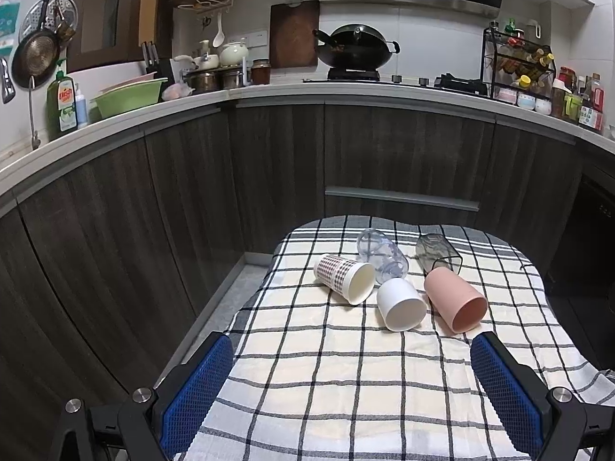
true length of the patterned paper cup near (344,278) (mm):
106
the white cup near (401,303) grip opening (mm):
66
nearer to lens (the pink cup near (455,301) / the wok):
pink cup
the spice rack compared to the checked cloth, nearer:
checked cloth
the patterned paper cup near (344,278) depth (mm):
457
